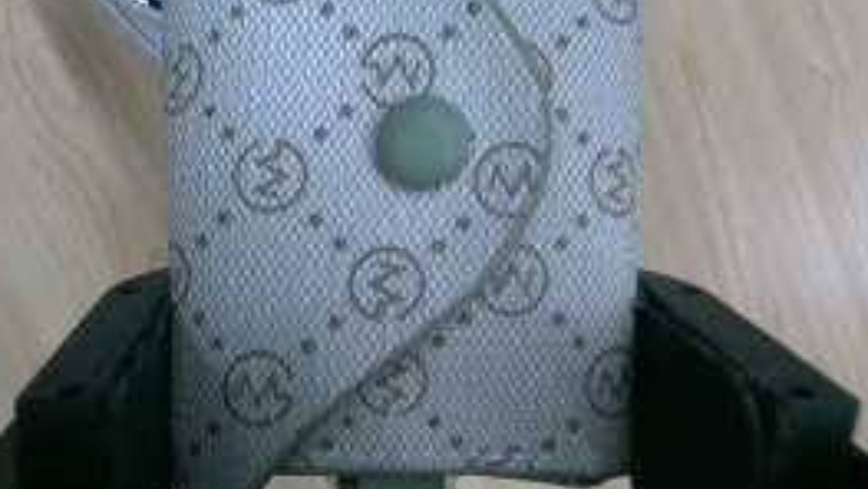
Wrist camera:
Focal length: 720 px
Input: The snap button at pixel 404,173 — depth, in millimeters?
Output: Somewhere near 79 mm.
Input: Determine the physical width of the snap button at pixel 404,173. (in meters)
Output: It's about 0.011 m across.
